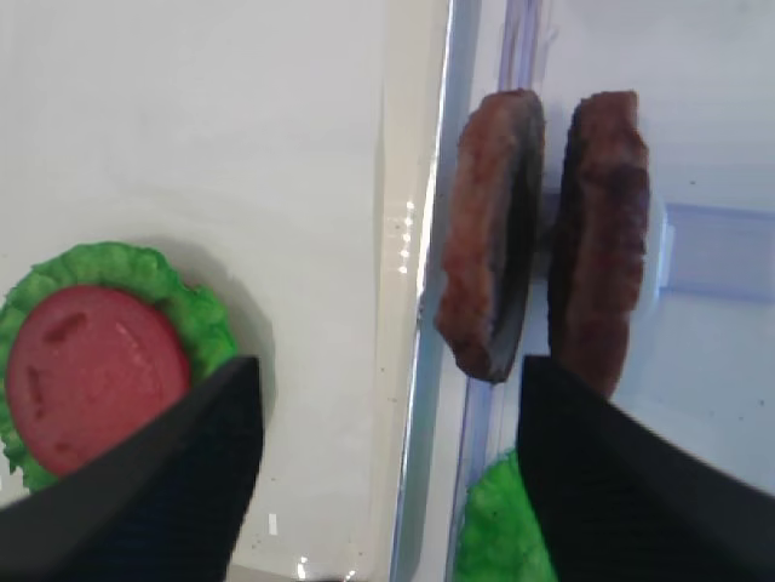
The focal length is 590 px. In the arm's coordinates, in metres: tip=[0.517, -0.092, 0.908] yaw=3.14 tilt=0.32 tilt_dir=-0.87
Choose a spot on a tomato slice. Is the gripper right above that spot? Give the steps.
Tomato slice: pixel (98, 364)
Where the gripper would land: (450, 295)
Gap right in the image ≈ -0.137 m
Gap up in the image ≈ -0.028 m
Image right, in the arm's axes = (cos(yaw), sin(yaw)) = (cos(3.14), sin(3.14)) = (-1.000, 0.002)
Image up, in the arm's axes = (-sin(yaw), cos(yaw)) = (-0.002, -1.000)
Move = gap right * image right + gap up * image up = -0.137 * (-1.000, 0.002) + (-0.028) * (-0.002, -1.000) = (0.137, 0.028) m
Target = tip + move = (0.517, -0.092) + (0.137, 0.028) = (0.654, -0.064) m
Length of the move = sqrt(0.137^2 + 0.028^2) = 0.140 m
Lined up (within 0.02 m)? 0.140 >= 0.02, so no
